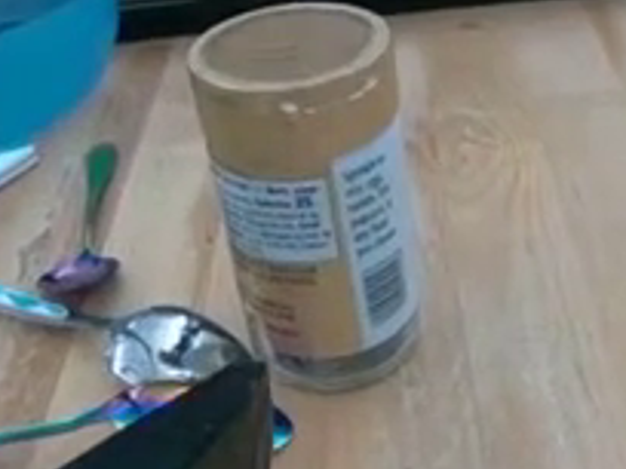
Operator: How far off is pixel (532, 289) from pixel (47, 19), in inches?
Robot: 9.8in.
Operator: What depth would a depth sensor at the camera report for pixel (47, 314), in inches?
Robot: 14.6in.
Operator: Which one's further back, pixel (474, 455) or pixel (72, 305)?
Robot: Pixel (72, 305).
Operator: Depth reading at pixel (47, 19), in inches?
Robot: 17.8in.
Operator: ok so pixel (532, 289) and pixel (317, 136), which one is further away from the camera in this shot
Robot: Pixel (532, 289).
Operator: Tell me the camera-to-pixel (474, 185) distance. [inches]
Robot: 16.1in.
